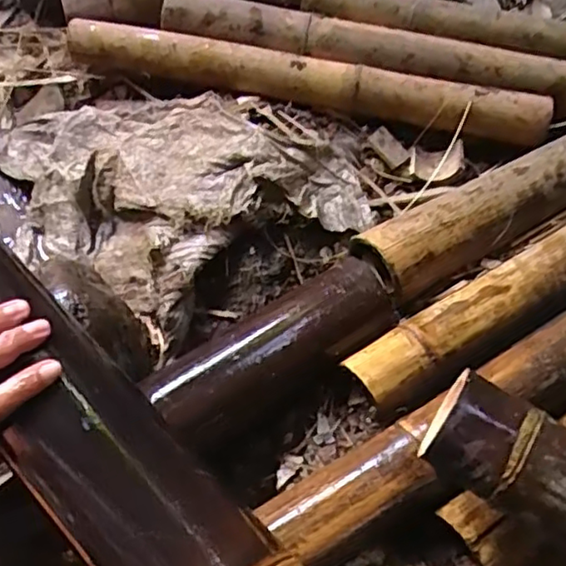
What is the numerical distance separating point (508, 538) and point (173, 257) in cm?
38.0

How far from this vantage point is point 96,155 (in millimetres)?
711

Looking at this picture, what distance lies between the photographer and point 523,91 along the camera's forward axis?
71.7 cm

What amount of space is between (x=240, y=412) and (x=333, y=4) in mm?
522

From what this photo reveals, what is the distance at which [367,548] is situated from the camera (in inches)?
20.53

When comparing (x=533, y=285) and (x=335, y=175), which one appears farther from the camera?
(x=335, y=175)

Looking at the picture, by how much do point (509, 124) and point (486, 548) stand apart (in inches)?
17.74

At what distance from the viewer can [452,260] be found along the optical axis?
2.045ft

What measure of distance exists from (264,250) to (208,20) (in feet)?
1.044

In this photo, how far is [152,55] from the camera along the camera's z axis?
0.761 m

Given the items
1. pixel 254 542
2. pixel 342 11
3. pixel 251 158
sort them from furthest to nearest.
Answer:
pixel 342 11 → pixel 251 158 → pixel 254 542

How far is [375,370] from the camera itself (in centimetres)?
55.3

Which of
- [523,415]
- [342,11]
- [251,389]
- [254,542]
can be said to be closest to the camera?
[254,542]

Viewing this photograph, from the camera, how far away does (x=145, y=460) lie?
15.66 inches

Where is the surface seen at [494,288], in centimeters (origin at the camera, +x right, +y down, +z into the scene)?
(19.5, 0.5, 59.3)

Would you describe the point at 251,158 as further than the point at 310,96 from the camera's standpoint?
No

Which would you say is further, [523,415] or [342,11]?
[342,11]

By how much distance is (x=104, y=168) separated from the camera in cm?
70.6

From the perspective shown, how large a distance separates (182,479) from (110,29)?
22.90 inches

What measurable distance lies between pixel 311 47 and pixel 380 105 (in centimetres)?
10.9

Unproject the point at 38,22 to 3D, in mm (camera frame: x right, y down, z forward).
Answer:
(-334, -356, 871)

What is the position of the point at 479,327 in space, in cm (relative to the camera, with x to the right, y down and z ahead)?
(17.6, 4.0, 57.4)

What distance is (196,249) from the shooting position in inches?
24.43
